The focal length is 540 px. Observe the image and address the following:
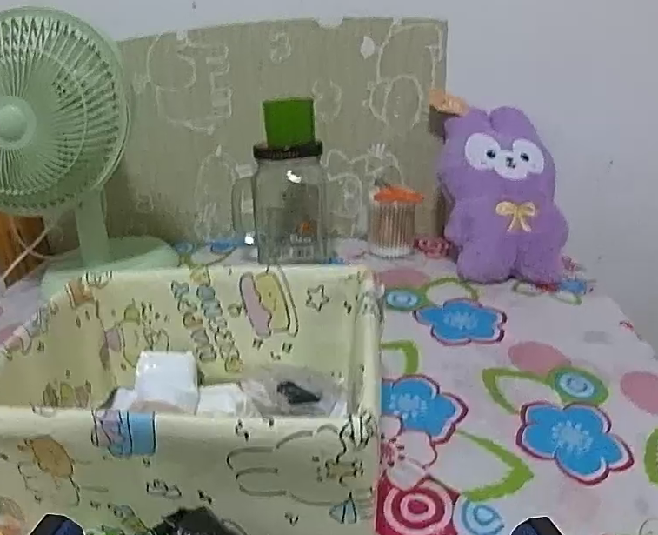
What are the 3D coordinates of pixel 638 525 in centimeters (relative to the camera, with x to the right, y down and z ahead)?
(17.5, 13.2, 23.5)

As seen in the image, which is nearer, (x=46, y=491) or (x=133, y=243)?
(x=46, y=491)

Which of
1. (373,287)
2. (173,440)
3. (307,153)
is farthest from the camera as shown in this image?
(307,153)

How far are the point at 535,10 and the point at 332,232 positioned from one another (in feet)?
1.31

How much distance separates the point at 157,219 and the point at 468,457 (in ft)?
1.78

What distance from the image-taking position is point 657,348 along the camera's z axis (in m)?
0.73

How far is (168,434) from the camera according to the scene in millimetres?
184

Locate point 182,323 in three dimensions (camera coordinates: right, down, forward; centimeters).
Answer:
(-9.3, 3.4, 33.1)

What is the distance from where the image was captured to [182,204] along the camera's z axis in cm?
69.4

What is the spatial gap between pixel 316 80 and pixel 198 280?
1.297 ft

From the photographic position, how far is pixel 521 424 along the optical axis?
1.069ft

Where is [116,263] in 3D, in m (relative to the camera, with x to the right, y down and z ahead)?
(-0.244, -0.011, 0.588)

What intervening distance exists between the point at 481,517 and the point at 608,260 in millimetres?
556

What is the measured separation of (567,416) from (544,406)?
0.059ft

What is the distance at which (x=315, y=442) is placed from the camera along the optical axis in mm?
182

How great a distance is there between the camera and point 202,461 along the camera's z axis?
188mm

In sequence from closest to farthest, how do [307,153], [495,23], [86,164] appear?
[86,164], [307,153], [495,23]

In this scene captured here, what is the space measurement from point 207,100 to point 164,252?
20.1 cm

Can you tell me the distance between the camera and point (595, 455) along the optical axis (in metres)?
0.29

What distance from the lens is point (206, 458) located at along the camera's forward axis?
0.19 m

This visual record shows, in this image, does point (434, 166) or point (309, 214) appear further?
point (434, 166)

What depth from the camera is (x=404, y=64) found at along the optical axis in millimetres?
621
